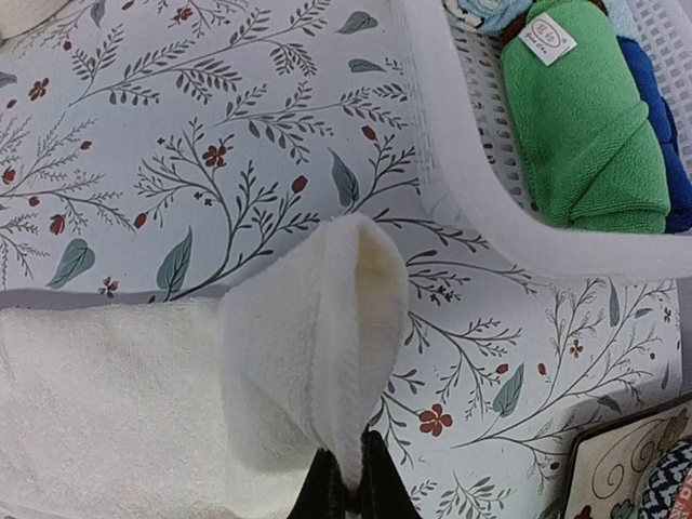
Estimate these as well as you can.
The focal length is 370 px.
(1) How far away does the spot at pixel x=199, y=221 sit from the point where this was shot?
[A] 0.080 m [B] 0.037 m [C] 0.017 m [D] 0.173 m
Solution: [D] 0.173 m
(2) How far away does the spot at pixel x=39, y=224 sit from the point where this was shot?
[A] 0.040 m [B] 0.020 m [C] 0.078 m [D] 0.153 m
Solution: [D] 0.153 m
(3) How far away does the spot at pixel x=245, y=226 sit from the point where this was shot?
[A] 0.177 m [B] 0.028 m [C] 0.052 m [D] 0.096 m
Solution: [A] 0.177 m
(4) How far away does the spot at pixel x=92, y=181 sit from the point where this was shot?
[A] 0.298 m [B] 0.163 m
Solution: [B] 0.163 m
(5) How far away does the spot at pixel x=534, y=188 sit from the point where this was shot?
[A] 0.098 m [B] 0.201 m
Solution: [B] 0.201 m
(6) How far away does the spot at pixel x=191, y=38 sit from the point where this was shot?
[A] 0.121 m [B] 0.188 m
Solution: [B] 0.188 m
